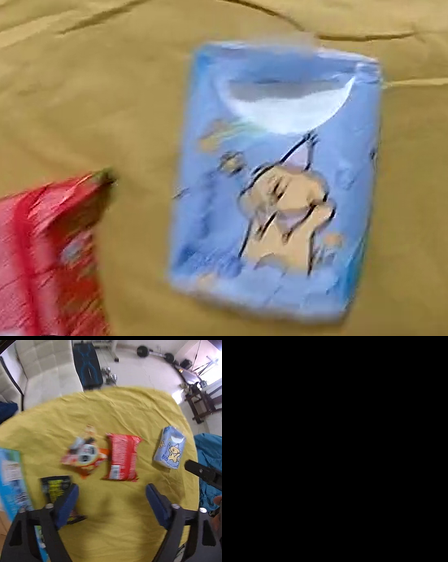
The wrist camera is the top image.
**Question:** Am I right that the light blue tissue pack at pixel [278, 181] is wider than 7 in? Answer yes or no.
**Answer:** No.

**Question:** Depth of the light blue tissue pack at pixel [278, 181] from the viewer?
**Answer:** About 17.9 cm.

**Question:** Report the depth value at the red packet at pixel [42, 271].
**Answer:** About 19.7 cm.

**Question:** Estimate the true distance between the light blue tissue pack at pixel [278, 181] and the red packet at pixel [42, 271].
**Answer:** About 10.9 cm.

